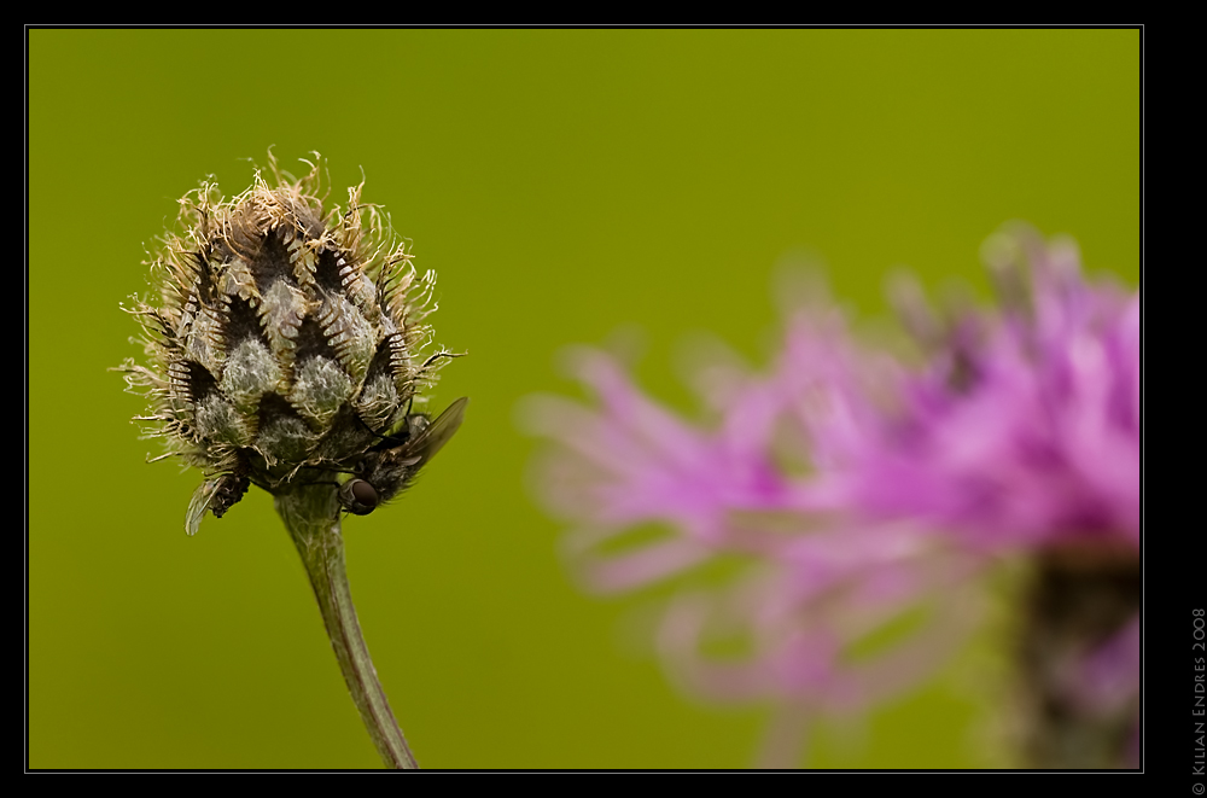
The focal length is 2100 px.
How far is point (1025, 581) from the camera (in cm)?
10.0
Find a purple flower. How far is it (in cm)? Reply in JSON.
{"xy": [875, 490], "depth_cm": 10.3}
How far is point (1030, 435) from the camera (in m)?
0.100
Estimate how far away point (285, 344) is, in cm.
7.4
